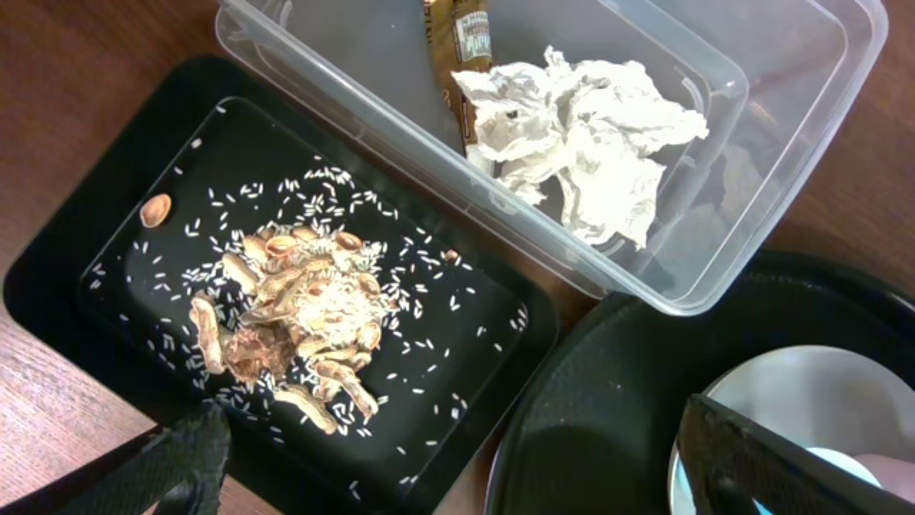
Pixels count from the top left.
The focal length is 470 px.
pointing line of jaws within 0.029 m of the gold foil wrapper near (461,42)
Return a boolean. false
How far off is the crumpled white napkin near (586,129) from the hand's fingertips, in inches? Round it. About 9 in.
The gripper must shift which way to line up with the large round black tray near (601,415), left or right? Right, judging by the image.
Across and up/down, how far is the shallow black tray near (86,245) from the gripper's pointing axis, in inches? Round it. The sideways and vertical offset from the gripper's axis to the shallow black tray near (86,245) is 9 in left and 2 in down.
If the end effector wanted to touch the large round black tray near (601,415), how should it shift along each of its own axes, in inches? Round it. You'd move 4 in right, 6 in down and 6 in forward.
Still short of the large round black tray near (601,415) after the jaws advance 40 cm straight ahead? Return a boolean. false
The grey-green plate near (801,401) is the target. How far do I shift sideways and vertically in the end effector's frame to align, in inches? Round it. Aligning the claw with the grey-green plate near (801,401) in the end effector's frame takes 9 in right and 6 in down.
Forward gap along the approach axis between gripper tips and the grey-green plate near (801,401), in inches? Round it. Roughly 7 in ahead of the tips.
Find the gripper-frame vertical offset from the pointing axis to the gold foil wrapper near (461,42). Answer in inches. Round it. The up/down offset of the gold foil wrapper near (461,42) from the tool axis, in the gripper's frame, is 3 in up.
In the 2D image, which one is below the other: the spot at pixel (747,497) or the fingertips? The spot at pixel (747,497) appears below the fingertips in the 2D image.
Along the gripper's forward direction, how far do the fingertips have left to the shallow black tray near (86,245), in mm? Estimated 186 mm.
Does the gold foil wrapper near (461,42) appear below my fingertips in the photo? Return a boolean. False.
